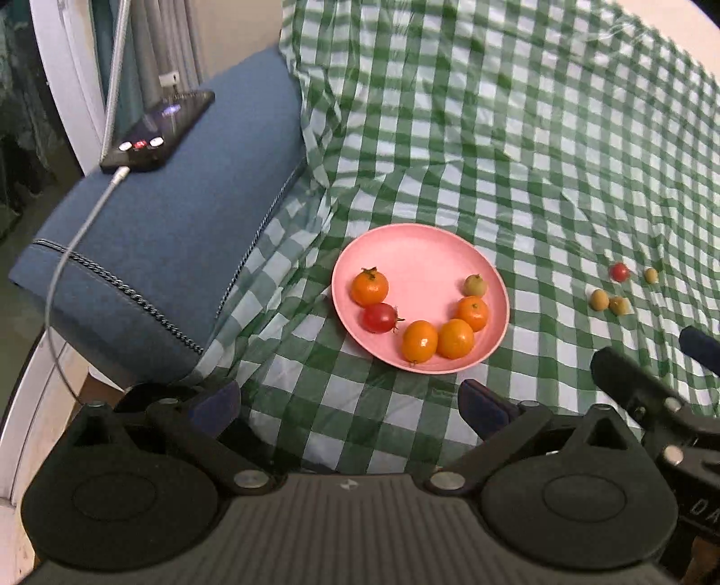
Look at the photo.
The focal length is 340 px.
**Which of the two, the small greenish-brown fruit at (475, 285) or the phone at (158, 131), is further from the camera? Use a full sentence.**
Out of the small greenish-brown fruit at (475, 285) and the phone at (158, 131), the one further from the camera is the small greenish-brown fruit.

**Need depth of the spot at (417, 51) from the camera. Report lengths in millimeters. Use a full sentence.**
The spot at (417, 51) appears at a camera distance of 490 millimeters.

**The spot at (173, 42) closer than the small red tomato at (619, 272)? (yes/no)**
no

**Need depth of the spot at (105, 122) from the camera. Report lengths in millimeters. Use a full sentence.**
Relative to the camera, the spot at (105, 122) sits at a depth of 686 millimeters.

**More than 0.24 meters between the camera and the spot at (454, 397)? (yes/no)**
yes

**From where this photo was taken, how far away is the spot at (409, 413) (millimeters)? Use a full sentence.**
Looking through the camera, the spot at (409, 413) is about 296 millimeters away.

